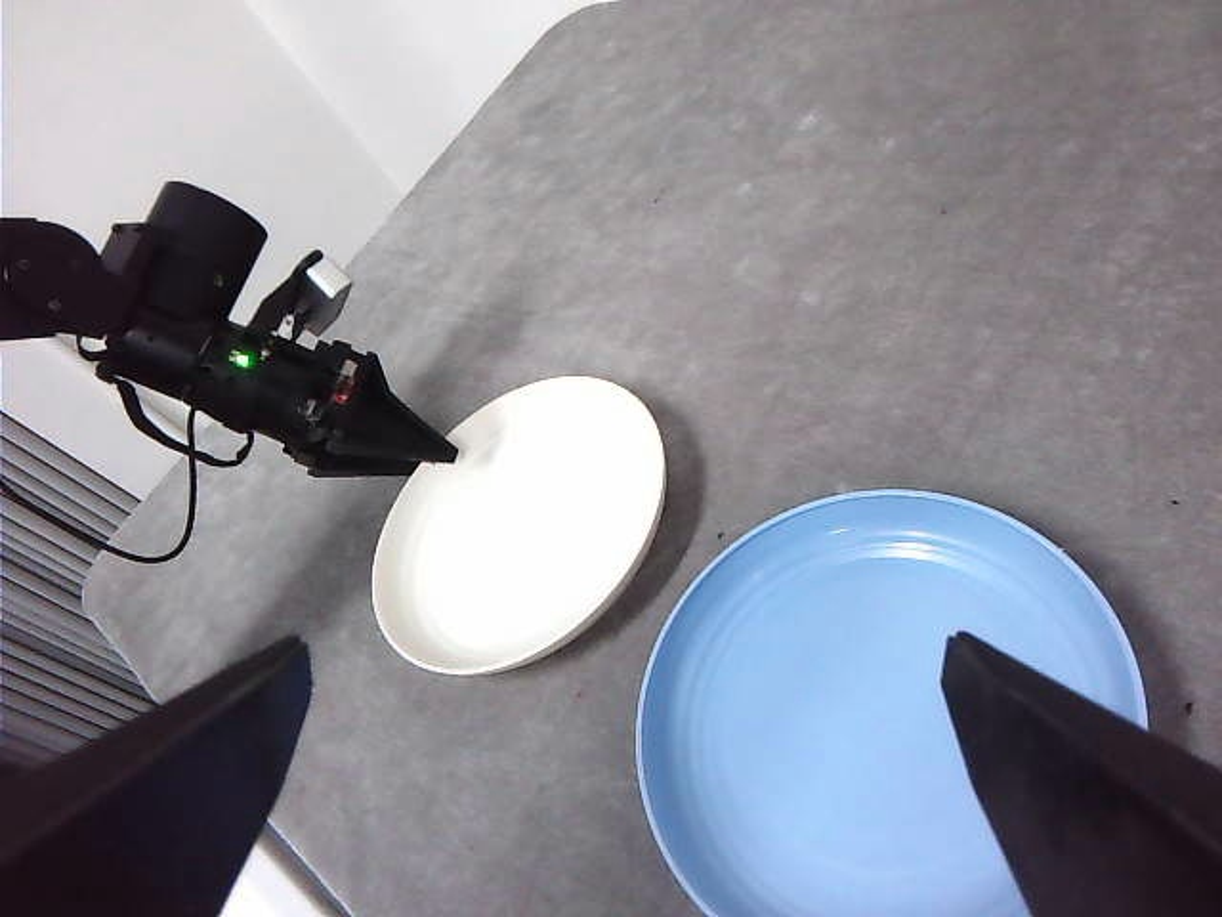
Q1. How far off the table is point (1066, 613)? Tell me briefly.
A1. Its height is 0.016 m.

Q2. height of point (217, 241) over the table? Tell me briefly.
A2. It's 0.205 m up.

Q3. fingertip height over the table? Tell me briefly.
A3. The drop is 0.258 m.

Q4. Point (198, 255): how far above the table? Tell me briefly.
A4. It's 0.207 m up.

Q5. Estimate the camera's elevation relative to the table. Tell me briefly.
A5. The camera is at 0.360 m.

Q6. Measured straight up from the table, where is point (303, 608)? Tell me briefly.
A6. Its height is 0.000 m.

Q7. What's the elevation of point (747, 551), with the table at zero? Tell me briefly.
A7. Its height is 0.024 m.

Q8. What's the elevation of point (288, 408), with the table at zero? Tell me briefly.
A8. Its height is 0.128 m.

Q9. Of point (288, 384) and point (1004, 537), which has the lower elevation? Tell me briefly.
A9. It's point (1004, 537).

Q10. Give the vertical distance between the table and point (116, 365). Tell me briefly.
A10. It's 0.195 m up.

